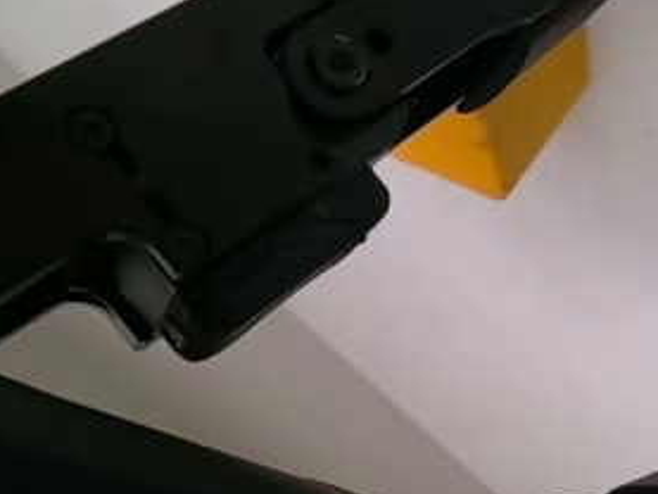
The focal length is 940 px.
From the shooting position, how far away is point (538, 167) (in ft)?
1.123

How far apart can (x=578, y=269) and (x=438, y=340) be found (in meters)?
0.210

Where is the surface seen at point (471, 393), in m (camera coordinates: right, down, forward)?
(0.097, 0.100, 0.629)

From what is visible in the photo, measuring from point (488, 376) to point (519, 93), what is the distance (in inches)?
13.82

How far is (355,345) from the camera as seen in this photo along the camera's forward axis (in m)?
0.727

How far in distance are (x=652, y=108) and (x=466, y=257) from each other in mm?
187

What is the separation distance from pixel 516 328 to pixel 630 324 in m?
0.097

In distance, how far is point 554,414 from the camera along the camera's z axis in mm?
553

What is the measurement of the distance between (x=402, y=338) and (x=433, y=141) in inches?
14.82

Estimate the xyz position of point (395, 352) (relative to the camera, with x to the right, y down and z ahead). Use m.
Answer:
(0.048, 0.076, 0.673)

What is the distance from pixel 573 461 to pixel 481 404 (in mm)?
75

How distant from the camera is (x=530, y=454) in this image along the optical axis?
25.82 inches

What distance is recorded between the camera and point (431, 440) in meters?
0.821

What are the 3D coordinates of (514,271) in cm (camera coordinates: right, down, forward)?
(8.6, 1.1, 42.8)

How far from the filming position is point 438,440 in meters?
0.806

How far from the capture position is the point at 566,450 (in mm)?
590

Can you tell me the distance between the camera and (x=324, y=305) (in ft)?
2.267

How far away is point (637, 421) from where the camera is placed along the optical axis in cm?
47.4
